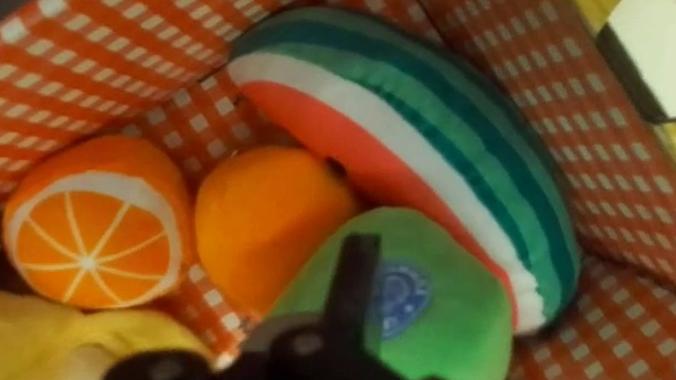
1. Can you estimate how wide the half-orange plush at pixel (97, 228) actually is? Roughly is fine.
5 cm.
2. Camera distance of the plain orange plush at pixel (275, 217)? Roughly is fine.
23 cm.
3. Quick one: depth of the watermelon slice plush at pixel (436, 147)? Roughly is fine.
22 cm.
